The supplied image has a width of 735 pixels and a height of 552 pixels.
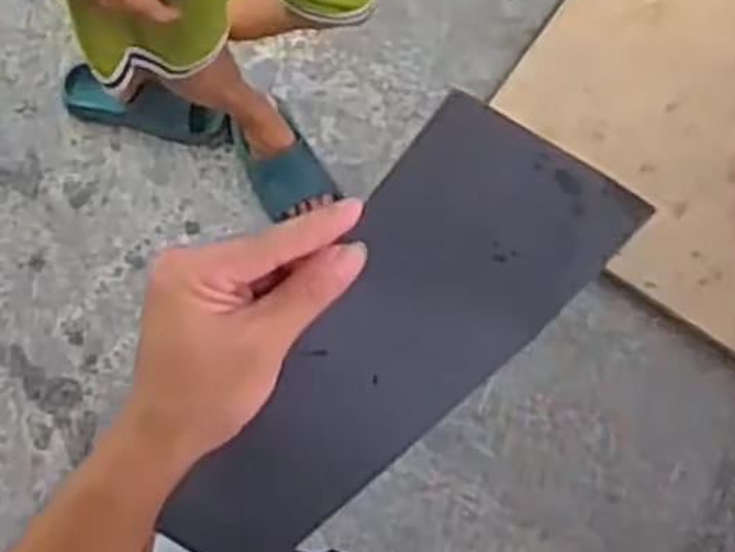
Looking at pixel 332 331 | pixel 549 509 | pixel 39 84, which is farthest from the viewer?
pixel 39 84

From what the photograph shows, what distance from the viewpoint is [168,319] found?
0.444 m

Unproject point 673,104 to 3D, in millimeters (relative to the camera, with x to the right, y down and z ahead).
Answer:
(489, -273, 1627)

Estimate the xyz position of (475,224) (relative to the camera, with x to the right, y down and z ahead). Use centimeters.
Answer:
(4.9, -2.3, 46.4)

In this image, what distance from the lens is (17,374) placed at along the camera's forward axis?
156.2cm

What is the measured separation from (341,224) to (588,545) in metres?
1.169

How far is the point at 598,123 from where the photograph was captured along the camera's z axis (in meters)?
1.638

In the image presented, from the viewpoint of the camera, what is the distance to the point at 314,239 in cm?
45.3

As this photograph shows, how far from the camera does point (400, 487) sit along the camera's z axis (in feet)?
4.976

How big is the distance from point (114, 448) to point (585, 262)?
22.6 centimetres

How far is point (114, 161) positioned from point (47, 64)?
20.8 centimetres

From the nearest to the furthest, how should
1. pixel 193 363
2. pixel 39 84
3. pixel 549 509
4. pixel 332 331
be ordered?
pixel 193 363 < pixel 332 331 < pixel 549 509 < pixel 39 84

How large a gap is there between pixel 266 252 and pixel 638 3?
1.419 meters

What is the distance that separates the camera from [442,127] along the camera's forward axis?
43.2 cm

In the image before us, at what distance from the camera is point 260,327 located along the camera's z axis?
0.451 metres

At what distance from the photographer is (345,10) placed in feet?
3.892

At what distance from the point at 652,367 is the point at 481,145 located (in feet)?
3.904

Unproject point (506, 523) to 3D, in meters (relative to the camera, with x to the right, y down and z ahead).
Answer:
(0.203, 0.361, 1.508)

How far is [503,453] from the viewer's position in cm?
152.3

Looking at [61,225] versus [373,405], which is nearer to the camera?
[373,405]

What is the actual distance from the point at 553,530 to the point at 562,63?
2.450ft

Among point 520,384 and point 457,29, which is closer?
point 520,384

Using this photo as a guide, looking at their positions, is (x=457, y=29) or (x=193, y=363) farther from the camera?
(x=457, y=29)
